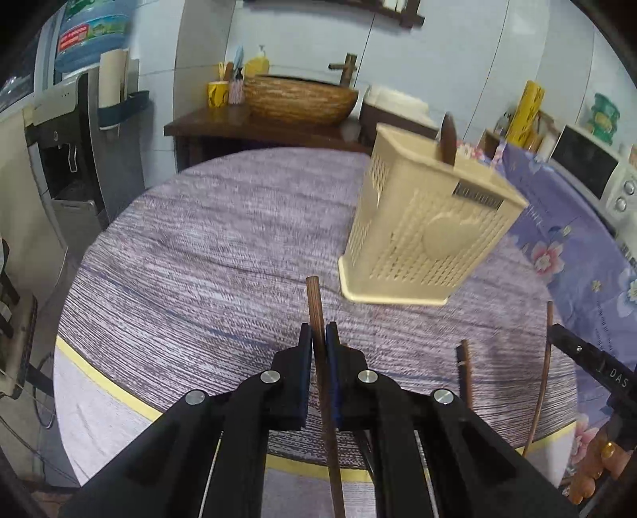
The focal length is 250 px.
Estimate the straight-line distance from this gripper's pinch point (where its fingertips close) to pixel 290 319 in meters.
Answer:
0.088

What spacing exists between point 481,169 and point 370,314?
0.632ft

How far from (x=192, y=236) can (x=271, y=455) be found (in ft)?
0.780

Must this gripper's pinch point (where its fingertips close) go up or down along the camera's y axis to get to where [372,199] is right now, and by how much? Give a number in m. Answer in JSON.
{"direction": "up", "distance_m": 0.088}

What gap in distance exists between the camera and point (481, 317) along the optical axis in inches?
10.23

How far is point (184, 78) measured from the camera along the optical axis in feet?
1.768

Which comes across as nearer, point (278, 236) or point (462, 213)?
point (462, 213)

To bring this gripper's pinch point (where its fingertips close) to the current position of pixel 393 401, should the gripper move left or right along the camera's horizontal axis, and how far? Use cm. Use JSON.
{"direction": "right", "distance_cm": 2.2}

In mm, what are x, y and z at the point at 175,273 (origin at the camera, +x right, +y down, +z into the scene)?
(-145, 6, 216)

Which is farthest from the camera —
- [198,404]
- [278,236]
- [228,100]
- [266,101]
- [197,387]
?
[228,100]

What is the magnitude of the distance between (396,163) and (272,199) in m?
0.228

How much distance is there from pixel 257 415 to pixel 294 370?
2.6cm

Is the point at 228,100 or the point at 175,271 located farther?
the point at 228,100

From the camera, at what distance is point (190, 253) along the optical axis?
9.36 inches

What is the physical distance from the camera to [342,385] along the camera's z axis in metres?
0.073

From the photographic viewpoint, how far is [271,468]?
0.409 ft

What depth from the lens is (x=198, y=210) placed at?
287mm

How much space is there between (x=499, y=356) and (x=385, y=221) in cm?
22.6

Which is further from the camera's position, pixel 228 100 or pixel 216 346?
pixel 228 100

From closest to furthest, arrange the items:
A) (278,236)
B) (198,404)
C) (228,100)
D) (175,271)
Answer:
(198,404), (175,271), (278,236), (228,100)

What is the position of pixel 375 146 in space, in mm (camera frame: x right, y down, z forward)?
(46, -99, 178)

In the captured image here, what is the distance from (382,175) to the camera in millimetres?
167

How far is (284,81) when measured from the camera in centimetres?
51.4

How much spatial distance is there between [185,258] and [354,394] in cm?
22.9

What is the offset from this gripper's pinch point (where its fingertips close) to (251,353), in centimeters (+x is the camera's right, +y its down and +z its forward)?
(-5.5, 3.5, 5.3)

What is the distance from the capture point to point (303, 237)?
11.51 inches

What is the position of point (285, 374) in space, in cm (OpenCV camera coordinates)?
(-1.2, 3.8, 8.0)
